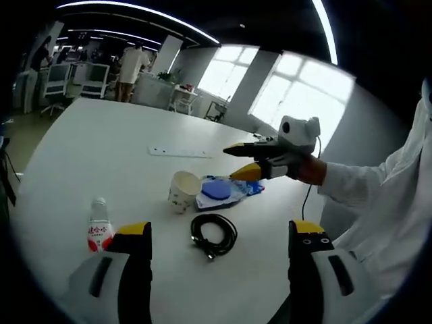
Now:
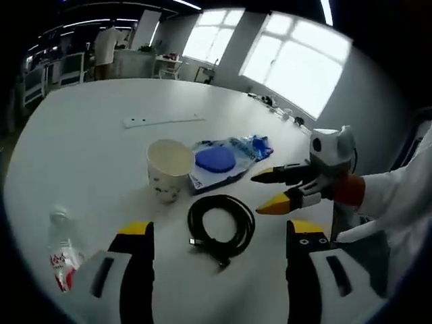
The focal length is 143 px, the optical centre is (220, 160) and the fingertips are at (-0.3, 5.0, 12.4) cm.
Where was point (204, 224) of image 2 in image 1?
[201, 231]
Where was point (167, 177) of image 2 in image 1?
[183, 195]
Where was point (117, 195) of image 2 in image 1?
[142, 202]
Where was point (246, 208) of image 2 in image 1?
[232, 225]
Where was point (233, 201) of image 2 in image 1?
[224, 220]
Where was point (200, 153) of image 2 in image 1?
[205, 184]
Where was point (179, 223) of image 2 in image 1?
[184, 228]
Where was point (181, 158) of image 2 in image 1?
[193, 185]
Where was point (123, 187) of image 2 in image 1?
[147, 198]
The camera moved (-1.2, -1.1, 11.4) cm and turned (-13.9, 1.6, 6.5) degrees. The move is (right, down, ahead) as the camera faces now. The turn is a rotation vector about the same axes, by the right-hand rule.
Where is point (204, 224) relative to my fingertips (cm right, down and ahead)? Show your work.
Match in image 1: (201, 231)
Lens distortion: too large to triangulate
Estimated depth ~ 20.4 cm
Right of the camera ~ -2.5 cm
Down from the camera ~ 9.9 cm
From the fingertips = (right, down, depth) - fingertips = (-2.5, 9.9, 20.4) - (-0.3, 5.0, 12.4) = (-2.2, 4.9, 8.0) cm
Between the fingers? no
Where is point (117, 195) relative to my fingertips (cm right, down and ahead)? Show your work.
Match in image 1: (142, 202)
Lens distortion: too large to triangulate
Estimated depth ~ 17.6 cm
Right of the camera ~ -16.3 cm
Down from the camera ~ 5.4 cm
From the fingertips = (right, down, depth) - fingertips = (-16.3, 5.4, 17.6) - (-0.3, 5.0, 12.4) = (-16.0, 0.4, 5.2) cm
Between the fingers? no
